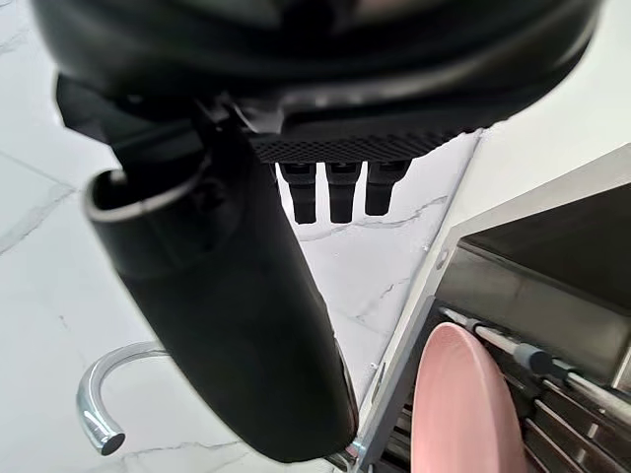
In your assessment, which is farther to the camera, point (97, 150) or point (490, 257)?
point (97, 150)

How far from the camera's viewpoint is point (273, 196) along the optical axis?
0.062 metres

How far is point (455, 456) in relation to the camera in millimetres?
222

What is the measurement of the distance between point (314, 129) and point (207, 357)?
0.173 feet

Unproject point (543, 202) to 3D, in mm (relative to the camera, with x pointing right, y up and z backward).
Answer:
(116, 19, -152)

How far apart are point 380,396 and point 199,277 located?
34.2 cm

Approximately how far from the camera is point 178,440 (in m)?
0.520

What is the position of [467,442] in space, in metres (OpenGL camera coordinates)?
(0.102, -0.138, -0.201)

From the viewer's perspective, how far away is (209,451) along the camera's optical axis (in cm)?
51.1

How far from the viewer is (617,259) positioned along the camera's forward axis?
20.1 centimetres

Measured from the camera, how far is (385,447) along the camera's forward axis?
321 mm

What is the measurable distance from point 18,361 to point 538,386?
751 millimetres

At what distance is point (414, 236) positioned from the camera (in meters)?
0.500

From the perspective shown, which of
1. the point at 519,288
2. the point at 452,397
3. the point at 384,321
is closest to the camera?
the point at 452,397

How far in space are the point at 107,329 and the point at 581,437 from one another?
24.96 inches

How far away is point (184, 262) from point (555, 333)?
0.372m

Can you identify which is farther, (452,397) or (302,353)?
(452,397)

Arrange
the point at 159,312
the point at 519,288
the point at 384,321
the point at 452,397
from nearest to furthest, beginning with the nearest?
the point at 159,312 < the point at 452,397 < the point at 519,288 < the point at 384,321

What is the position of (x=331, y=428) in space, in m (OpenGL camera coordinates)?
(0.004, -0.052, -0.082)

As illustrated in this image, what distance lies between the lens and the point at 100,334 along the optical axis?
524 mm

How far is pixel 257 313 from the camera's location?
6.2 centimetres

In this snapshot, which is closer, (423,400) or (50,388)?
(423,400)

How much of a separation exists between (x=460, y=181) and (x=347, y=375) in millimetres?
480
